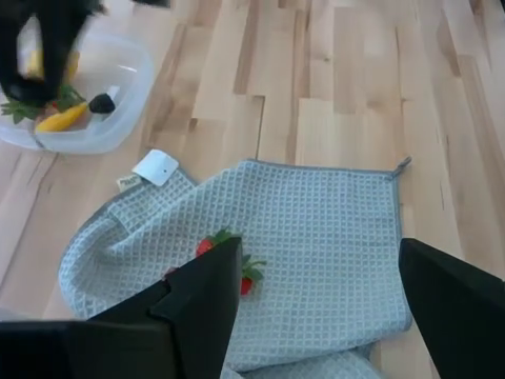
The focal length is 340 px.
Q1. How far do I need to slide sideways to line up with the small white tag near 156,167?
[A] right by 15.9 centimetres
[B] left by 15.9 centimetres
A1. B

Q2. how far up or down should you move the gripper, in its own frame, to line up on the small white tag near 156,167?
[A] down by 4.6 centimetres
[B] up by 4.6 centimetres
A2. A

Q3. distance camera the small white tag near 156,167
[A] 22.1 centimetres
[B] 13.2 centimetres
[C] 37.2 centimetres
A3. C

